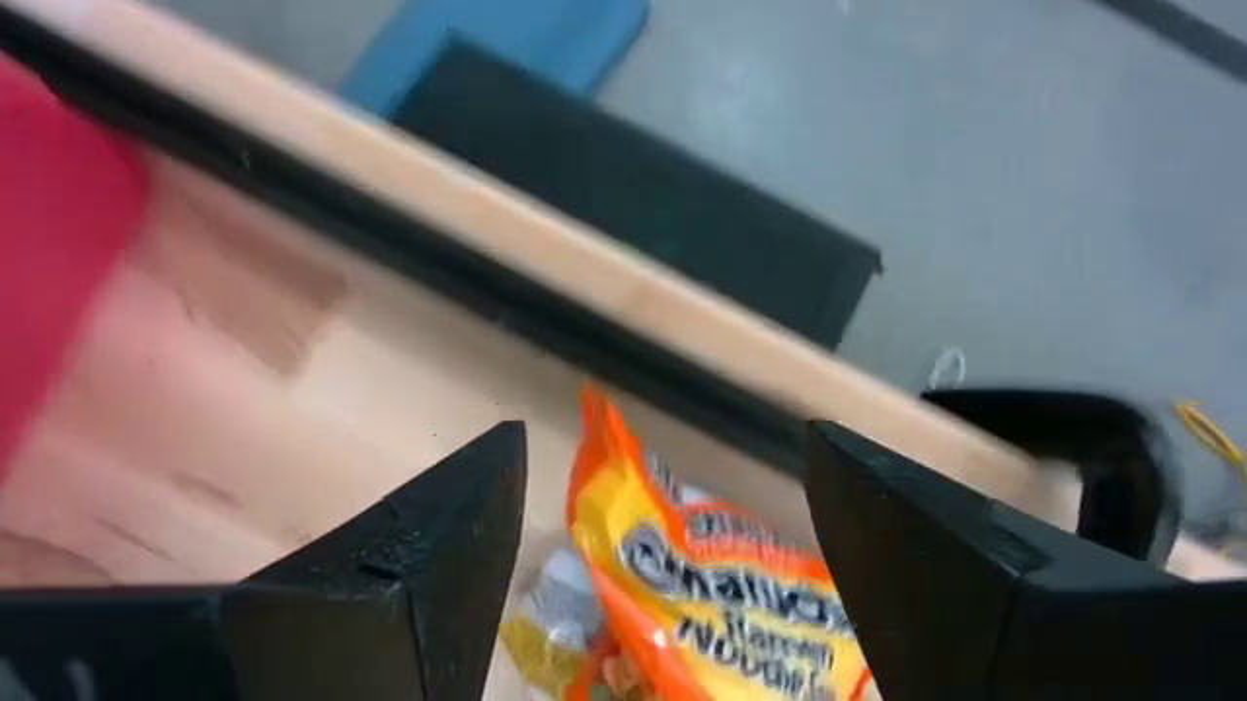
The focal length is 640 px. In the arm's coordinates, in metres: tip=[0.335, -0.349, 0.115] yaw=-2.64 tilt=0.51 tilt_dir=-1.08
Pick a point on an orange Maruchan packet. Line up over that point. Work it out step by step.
Orange Maruchan packet: pixel (729, 626)
Where the gripper would land: (659, 453)
Error right in the image ≈ 0.015 m
Error up in the image ≈ -0.040 m
Image right, in the arm's axes = (cos(yaw), sin(yaw)) = (cos(-2.64), sin(-2.64)) = (-0.877, -0.481)
Image up, in the arm's axes = (-sin(yaw), cos(yaw)) = (0.481, -0.877)
Move = error right × image right + error up × image up = 0.015 × (-0.877, -0.481) + (-0.040) × (0.481, -0.877) = (-0.032, 0.028) m
New position = tip + move = (0.335, -0.349) + (-0.032, 0.028) = (0.303, -0.321) m
Length of the move = √((-0.032)² + 0.028²) = 0.043 m
Already lined up (within 0.02 m)? 0.043 ≥ 0.02, so no
